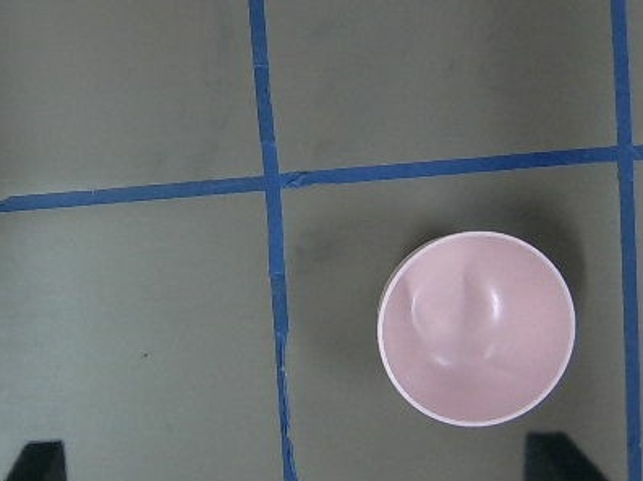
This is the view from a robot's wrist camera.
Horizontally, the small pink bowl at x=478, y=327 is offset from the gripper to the right.
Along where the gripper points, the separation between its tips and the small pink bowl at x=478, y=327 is 34 centimetres.
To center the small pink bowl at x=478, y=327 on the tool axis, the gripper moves 15 centimetres to the right and 7 centimetres down.
